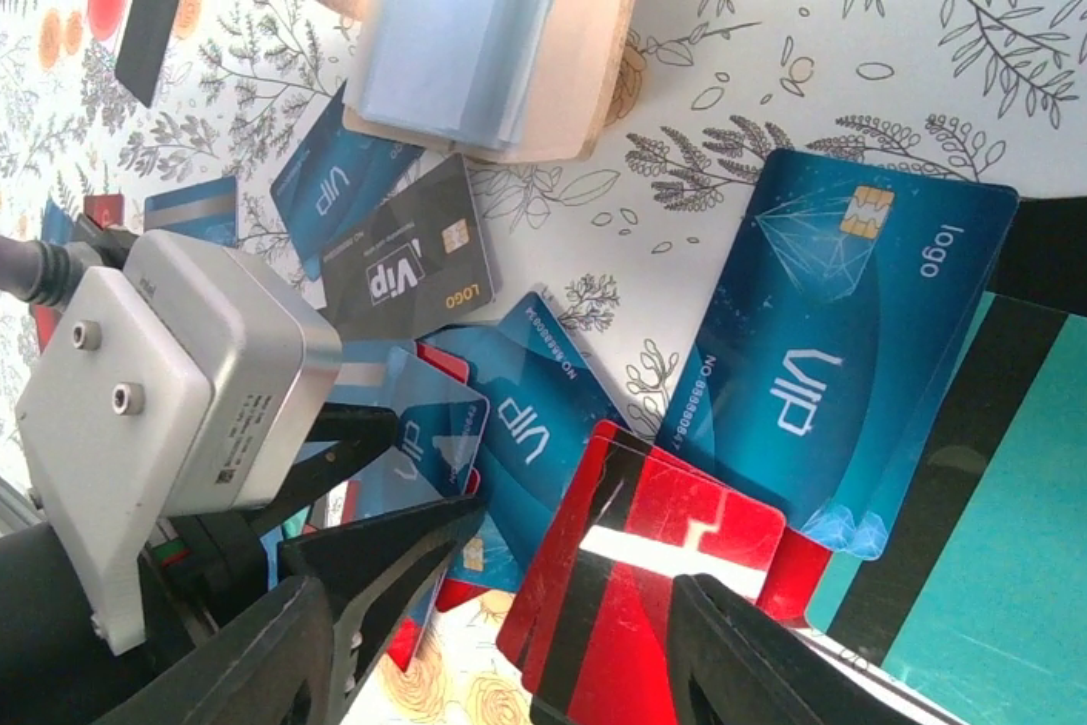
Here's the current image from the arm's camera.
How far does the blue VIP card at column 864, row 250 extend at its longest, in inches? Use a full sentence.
The object referred to as the blue VIP card at column 864, row 250 is roughly 3.3 in long.
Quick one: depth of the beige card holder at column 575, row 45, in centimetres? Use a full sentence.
The camera sees the beige card holder at column 575, row 45 at a depth of 17.6 cm.
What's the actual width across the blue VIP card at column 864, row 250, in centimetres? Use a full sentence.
The blue VIP card at column 864, row 250 is approximately 5.5 cm in width.
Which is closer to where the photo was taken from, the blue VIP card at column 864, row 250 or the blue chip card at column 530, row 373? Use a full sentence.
Of the blue VIP card at column 864, row 250 and the blue chip card at column 530, row 373, the one in front from the camera's view is the blue VIP card.
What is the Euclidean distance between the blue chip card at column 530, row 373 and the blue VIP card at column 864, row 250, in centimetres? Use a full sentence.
distance from the blue chip card at column 530, row 373 to the blue VIP card at column 864, row 250 is roughly 9.6 cm
